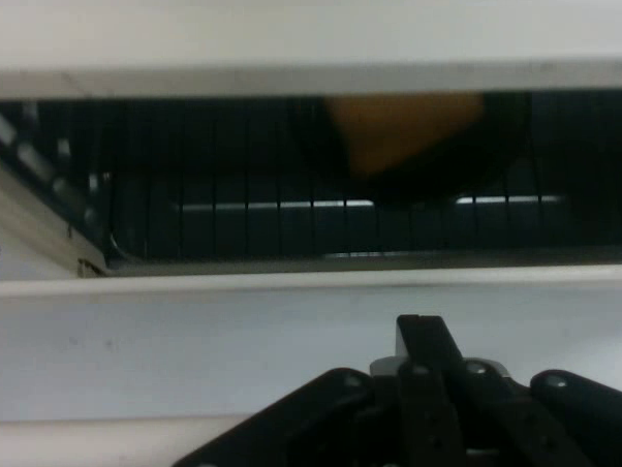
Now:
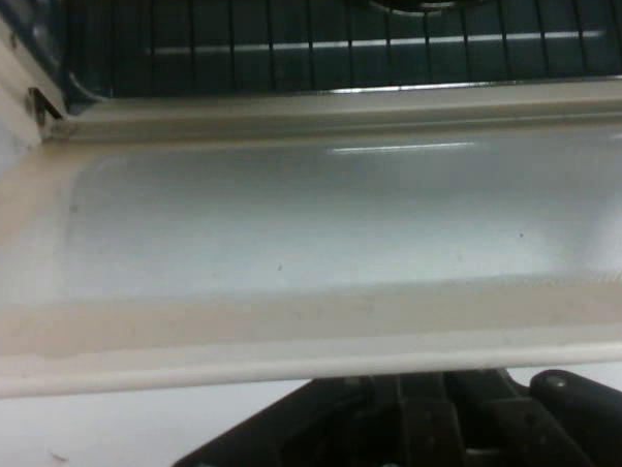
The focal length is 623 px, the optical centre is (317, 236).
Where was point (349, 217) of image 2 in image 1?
[343, 351]
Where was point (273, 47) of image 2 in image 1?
[281, 209]
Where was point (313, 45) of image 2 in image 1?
[315, 208]
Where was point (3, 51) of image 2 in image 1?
[62, 244]
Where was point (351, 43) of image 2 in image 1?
[347, 207]
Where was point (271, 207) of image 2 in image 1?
[275, 340]
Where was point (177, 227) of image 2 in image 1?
[193, 358]
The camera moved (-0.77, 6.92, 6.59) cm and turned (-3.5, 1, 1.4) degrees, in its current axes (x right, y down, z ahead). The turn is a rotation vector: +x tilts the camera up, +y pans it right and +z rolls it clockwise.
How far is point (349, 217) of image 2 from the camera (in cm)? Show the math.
In image 1: (343, 351)
Lens distortion: small
Corrected for the turn = (343, 351) rotated by (3.5, -1, -1.4) degrees = (334, 311)
Parallax in y = 311 - 217 = 94 px
Pixels from centre = 311 - 236 = 75 px
Depth = (focal length × move down - pixels from centre × move ahead) / parallax = (623 × 6.92 - 75 × 6.59) / 94 = (4311.16 - 494.25) / 94 = 3816.91 / 94 = 40.6 cm
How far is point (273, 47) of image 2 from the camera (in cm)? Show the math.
In image 1: (281, 209)
Lens distortion: small
Corrected for the turn = (281, 209) rotated by (3.5, -1, -1.4) degrees = (269, 172)
Parallax in y = 172 - 47 = 125 px
Pixels from centre = 172 - 236 = -64 px
Depth = (focal length × move down - pixels from centre × move ahead) / parallax = (623 × 6.92 - (-64) × 6.59) / 125 = (4311.16 - (-421.76)) / 125 = 4732.92 / 125 = 37.9 cm
